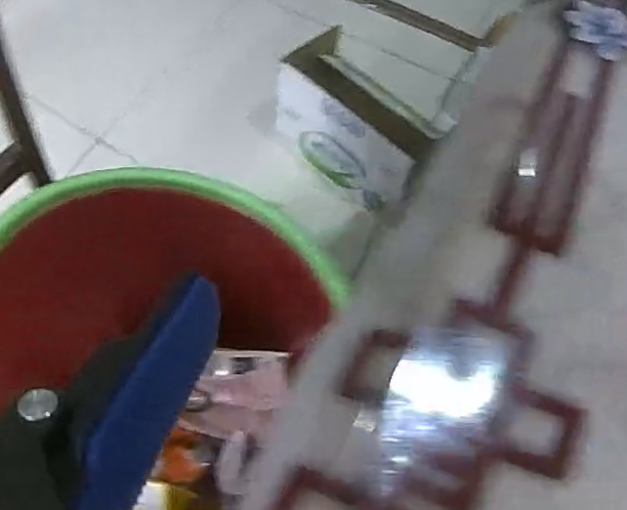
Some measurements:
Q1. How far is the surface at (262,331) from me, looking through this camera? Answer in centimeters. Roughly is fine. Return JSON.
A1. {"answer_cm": 45}

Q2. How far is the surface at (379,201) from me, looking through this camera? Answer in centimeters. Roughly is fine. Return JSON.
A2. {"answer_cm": 113}

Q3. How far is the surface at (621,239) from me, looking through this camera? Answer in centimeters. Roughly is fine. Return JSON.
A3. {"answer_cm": 29}

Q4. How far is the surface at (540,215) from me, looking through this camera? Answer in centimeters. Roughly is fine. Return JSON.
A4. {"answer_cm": 29}

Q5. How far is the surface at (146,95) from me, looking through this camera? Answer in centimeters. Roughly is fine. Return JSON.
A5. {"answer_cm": 126}

